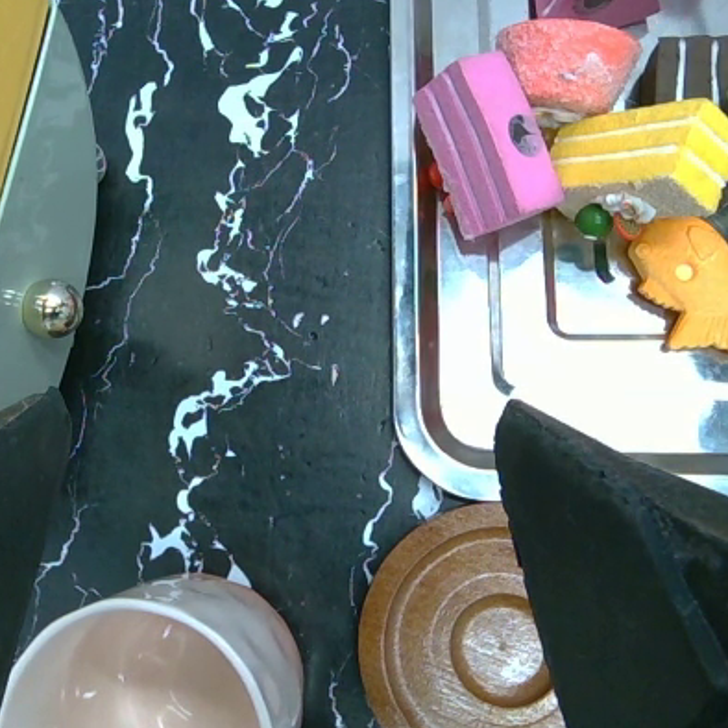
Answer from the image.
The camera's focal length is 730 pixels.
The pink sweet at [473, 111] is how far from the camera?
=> 274 mm
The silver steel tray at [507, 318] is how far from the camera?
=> 303 mm
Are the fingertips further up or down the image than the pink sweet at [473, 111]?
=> down
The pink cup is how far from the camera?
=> 290 mm
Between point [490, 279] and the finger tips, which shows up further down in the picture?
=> the finger tips
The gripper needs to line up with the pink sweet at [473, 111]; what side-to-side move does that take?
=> right by 72 mm
